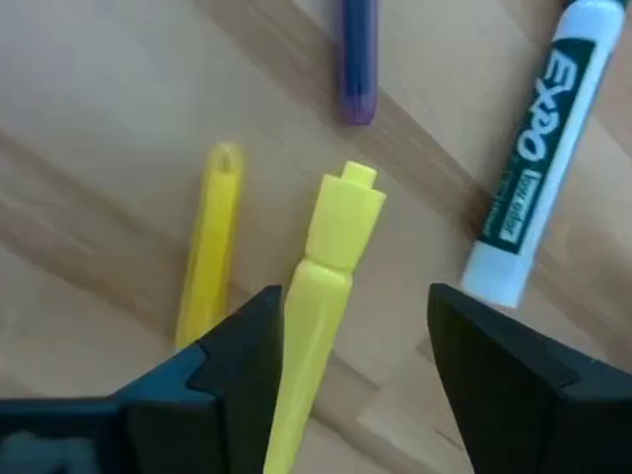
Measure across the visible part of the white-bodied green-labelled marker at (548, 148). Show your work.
Real size: about 1.9 cm
Opposite edges: (518, 137), (572, 157)
Apparent size = sqrt((572 - 518)^2 + (157 - 137)^2) = 58 px
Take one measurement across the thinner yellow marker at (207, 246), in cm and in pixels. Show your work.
Real size: about 1.2 cm
Opposite edges: (191, 244), (232, 251)
Apparent size = sqrt((232 - 191)^2 + (251 - 244)^2) = 42 px
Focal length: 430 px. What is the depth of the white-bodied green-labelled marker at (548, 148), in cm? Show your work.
Distance = focal length * real size / apparent size = 430 * 1.9 / 58 = 14.1 cm
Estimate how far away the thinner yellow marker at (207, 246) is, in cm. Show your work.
Distance = focal length * real size / apparent size = 430 * 1.2 / 42 = 12.3 cm
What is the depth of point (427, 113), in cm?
13.6
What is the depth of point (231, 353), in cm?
6.9
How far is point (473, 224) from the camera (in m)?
0.147
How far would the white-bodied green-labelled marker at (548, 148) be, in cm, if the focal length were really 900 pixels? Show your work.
Distance = focal length * real size / apparent size = 900 * 1.9 / 58 = 29.5 cm
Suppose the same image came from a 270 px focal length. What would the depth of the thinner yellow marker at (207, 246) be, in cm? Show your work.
Distance = focal length * real size / apparent size = 270 * 1.2 / 42 = 7.7 cm
